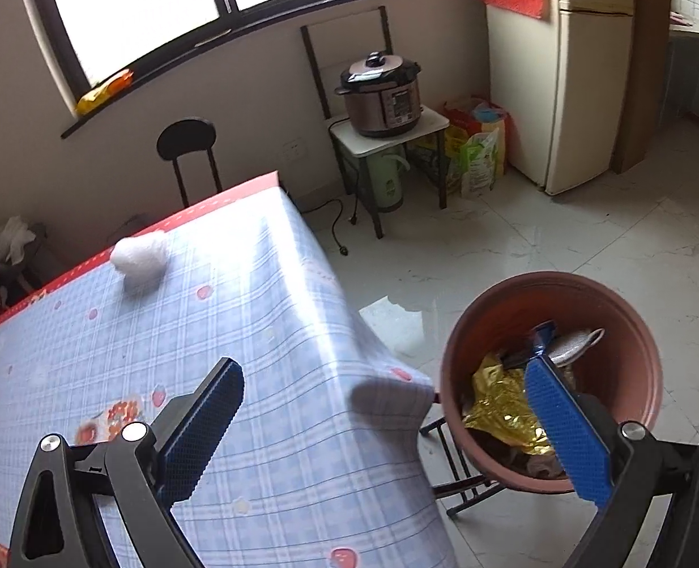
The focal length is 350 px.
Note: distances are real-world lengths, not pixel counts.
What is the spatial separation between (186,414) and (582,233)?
1.525 metres

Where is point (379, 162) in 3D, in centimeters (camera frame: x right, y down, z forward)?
(11.5, -48.5, 133.7)

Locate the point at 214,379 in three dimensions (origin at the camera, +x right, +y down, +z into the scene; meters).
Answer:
(-0.041, 0.029, 0.099)

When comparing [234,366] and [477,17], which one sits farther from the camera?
[477,17]

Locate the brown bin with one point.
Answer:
[623, 363]

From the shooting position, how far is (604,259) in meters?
1.103

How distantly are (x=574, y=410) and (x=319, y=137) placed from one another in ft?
5.048

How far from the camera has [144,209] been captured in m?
1.326

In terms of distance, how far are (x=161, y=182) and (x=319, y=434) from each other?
1.383m

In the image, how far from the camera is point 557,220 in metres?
1.282

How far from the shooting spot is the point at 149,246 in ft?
1.603

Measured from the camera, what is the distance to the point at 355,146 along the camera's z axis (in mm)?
1156

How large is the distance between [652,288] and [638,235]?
28.8cm

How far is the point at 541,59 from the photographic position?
0.954 metres

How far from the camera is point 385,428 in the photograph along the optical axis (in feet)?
0.985

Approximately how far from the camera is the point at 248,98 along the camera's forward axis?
119.6 cm

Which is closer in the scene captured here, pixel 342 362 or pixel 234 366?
pixel 234 366

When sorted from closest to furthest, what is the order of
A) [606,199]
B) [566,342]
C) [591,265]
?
[566,342] → [591,265] → [606,199]
